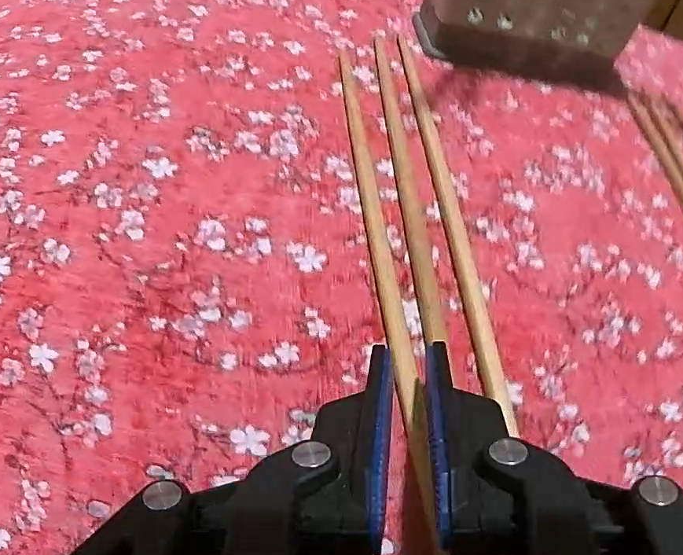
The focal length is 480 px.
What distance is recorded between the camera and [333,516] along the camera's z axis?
6.8cm

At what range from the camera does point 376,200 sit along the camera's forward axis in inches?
6.99

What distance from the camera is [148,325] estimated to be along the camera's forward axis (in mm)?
140

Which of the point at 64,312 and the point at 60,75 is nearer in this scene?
the point at 64,312

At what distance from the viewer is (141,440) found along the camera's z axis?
121 mm

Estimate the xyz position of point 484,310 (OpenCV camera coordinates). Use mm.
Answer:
(47, 11, 155)

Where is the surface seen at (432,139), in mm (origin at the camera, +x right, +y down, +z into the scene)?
(38, -59, 199)

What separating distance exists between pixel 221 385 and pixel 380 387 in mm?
56

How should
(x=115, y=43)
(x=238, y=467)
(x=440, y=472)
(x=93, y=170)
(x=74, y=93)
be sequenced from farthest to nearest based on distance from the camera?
(x=115, y=43), (x=74, y=93), (x=93, y=170), (x=238, y=467), (x=440, y=472)

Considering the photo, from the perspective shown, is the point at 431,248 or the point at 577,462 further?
the point at 431,248

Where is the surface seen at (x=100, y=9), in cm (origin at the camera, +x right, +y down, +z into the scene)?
(-15.2, -15.4, 23.4)

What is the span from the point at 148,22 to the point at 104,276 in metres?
0.166

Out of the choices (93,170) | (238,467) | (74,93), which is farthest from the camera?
(74,93)

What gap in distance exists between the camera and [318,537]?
66 mm

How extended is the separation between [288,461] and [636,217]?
0.662ft

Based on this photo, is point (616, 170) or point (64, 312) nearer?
point (64, 312)

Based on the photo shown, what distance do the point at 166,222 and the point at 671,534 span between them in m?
0.163

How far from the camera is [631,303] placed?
17.0cm

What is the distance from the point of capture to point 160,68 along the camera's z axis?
20.8 cm

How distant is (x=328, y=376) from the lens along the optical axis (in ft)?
0.460

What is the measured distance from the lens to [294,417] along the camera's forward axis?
132 mm

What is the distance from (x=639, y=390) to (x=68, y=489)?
18.7cm
